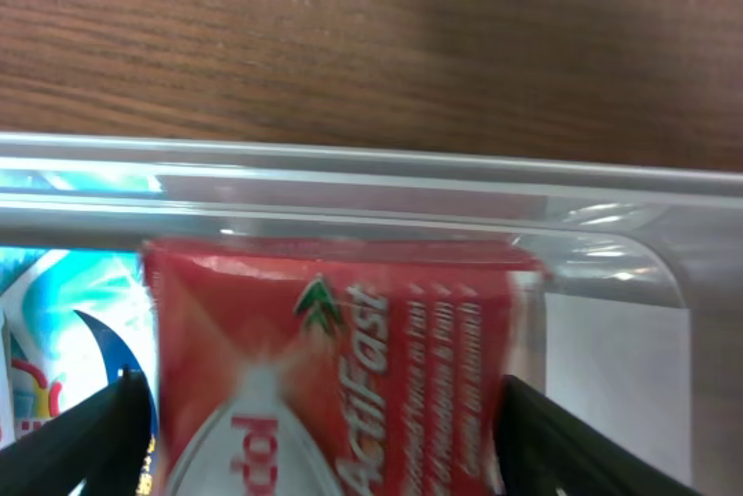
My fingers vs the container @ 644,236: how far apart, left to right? Roughly 12.2 cm to the right for the container @ 644,236.
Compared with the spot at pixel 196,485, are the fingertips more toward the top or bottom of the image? The fingertips are closer to the top edge than the spot at pixel 196,485.
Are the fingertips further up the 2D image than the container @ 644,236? No.
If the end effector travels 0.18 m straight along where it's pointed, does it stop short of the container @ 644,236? no
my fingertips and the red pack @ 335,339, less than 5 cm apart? yes
